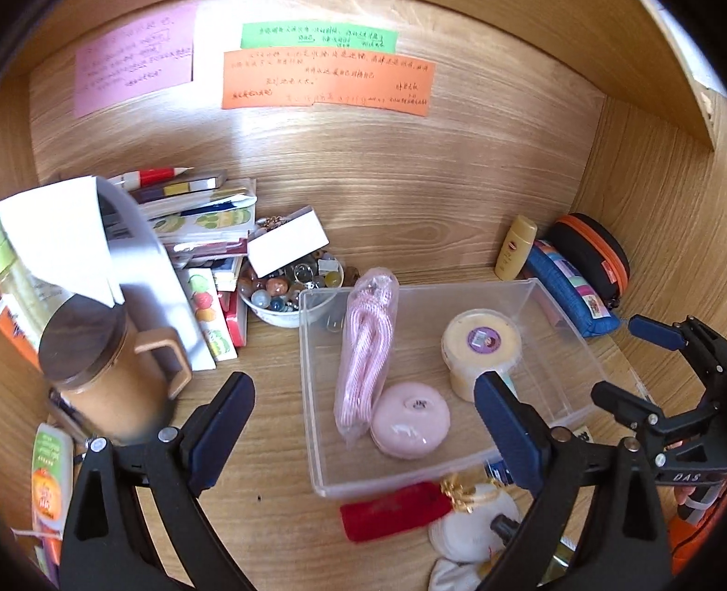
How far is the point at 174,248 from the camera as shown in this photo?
167mm

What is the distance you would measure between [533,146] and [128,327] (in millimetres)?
488

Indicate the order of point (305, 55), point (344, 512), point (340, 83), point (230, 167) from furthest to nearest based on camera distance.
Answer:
point (230, 167)
point (340, 83)
point (305, 55)
point (344, 512)

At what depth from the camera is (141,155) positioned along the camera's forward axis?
0.195 metres

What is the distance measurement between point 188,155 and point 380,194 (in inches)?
8.47

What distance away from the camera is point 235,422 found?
85 millimetres

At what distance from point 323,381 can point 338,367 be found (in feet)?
0.069

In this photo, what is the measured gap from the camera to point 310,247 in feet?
0.810

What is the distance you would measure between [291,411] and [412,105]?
0.320 m

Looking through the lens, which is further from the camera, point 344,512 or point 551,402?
point 551,402

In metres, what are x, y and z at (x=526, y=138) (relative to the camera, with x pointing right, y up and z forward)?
(0.220, 0.213, 0.295)

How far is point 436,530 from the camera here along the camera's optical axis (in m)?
0.146

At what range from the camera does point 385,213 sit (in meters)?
0.329

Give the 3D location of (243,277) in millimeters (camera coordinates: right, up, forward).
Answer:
(-114, 17, 253)

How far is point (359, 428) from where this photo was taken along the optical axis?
195 mm

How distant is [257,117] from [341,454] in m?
0.309

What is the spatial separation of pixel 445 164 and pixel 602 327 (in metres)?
0.302

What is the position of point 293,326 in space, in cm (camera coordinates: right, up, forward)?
(-7.0, -3.1, 27.5)

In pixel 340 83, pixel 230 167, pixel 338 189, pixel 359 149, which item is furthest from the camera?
pixel 338 189

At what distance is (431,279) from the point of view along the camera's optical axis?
0.390m

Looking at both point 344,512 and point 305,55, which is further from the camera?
point 305,55

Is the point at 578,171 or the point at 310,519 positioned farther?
the point at 578,171

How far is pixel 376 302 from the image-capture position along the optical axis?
172 millimetres
